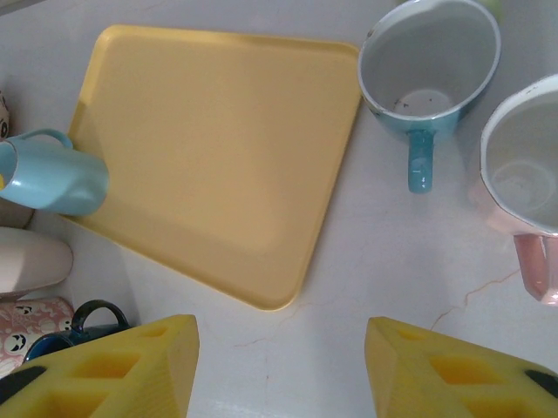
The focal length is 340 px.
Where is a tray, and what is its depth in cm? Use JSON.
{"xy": [220, 131], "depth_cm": 38.0}
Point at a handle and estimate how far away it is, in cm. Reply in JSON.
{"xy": [421, 139], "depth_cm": 21.8}
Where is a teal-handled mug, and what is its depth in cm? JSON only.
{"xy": [51, 178], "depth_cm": 36.9}
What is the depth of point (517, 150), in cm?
27.0
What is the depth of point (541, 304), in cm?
25.1
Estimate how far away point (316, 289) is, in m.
0.317
